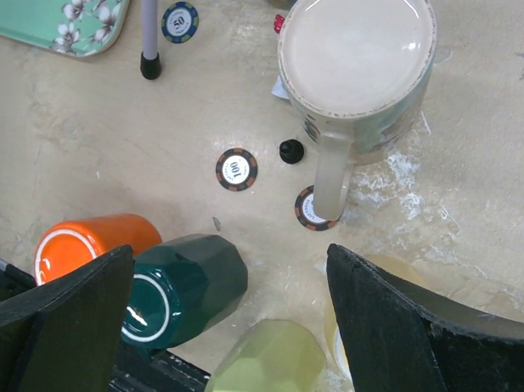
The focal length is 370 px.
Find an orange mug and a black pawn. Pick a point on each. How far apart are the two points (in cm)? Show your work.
Orange mug: at (77, 239), depth: about 30.2 cm
Black pawn: at (290, 148), depth: about 30.4 cm
Difference across the image: about 19.1 cm
Depth difference = 30.4 - 30.2 = 0.2 cm
Distance = sqrt(difference across the image^2 + depth difference^2) = sqrt(19.1^2 + 0.2^2) = 19.1 cm
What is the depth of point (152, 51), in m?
0.336
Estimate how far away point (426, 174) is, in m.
0.289
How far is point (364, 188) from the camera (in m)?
0.305
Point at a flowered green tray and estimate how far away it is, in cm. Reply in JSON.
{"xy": [72, 27], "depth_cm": 40.0}
